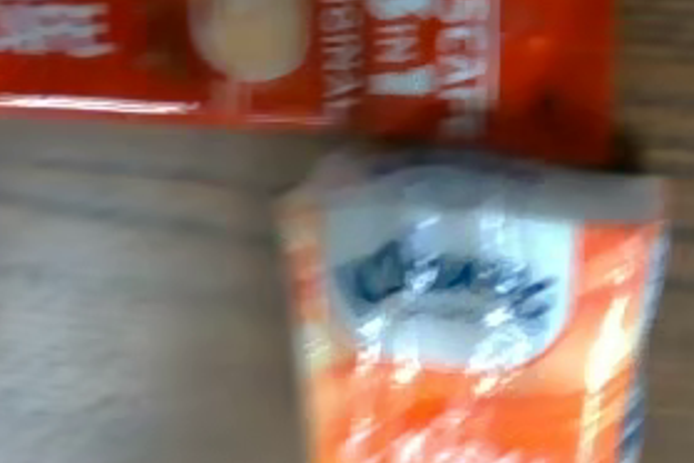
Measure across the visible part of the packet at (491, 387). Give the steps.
Real size ≈ 5.1 cm
Opposite edges: (296, 362), (639, 407)
Size in pixels = √((639 − 296)² + (407 − 362)²) = 346 px
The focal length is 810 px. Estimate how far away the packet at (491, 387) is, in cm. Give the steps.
Depth = focal length × real size ÷ size in pixels = 810 × 5.1 ÷ 346 = 11.9 cm
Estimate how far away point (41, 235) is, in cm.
15.7
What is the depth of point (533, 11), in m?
0.12
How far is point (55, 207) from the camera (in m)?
0.15
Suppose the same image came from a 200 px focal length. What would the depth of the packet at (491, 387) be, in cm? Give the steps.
Depth = focal length × real size ÷ size in pixels = 200 × 5.1 ÷ 346 = 2.9 cm
